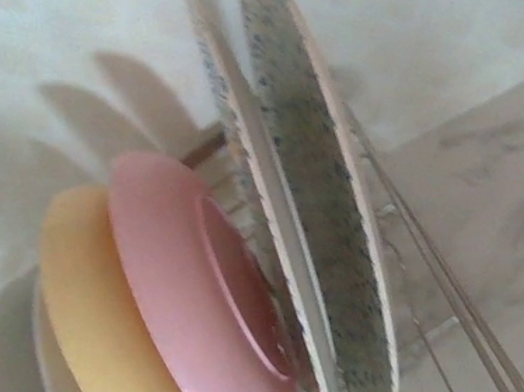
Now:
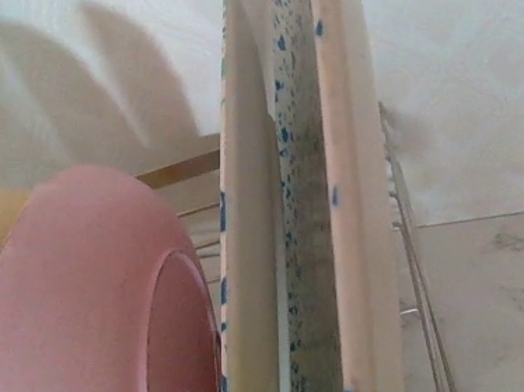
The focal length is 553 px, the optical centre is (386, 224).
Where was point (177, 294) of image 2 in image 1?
[218, 223]
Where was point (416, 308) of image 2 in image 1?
[395, 208]
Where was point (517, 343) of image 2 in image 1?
[474, 207]
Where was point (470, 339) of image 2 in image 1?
[440, 216]
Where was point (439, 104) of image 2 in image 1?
[360, 50]
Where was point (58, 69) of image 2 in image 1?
[87, 109]
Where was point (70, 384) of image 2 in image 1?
[174, 251]
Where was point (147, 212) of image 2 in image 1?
[183, 170]
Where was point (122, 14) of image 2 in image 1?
[122, 53]
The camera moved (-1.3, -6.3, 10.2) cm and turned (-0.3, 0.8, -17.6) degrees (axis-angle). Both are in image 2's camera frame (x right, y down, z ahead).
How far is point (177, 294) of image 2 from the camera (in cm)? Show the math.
Match in image 1: (218, 223)
Lens distortion: small
Without the rotation = (218, 223) rotated by (0.3, -0.8, 17.6) degrees = (218, 168)
Shift in y = 168 − 294 = -126 px
Pixels from centre = 168 − 224 = -56 px
Depth = (focal length × move down − pixels from centre × move ahead) ÷ shift = (553 × (-6.3) − (-56) × 10.2) ÷ (-126) = (-3483.9 − (-571.2)) ÷ (-126) = -2912.7 ÷ (-126) = 23.1 cm
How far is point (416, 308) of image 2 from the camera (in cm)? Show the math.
Match in image 1: (395, 208)
Lens distortion: small
Without the rotation = (395, 208) rotated by (0.3, -0.8, 17.6) degrees = (392, 207)
Shift in y = 207 − 308 = -101 px
Pixels from centre = 207 − 224 = -17 px
Depth = (focal length × move down − pixels from centre × move ahead) ÷ shift = (553 × (-6.3) − (-17) × 10.2) ÷ (-101) = (-3483.9 − (-173.4)) ÷ (-101) = -3310.5 ÷ (-101) = 32.8 cm
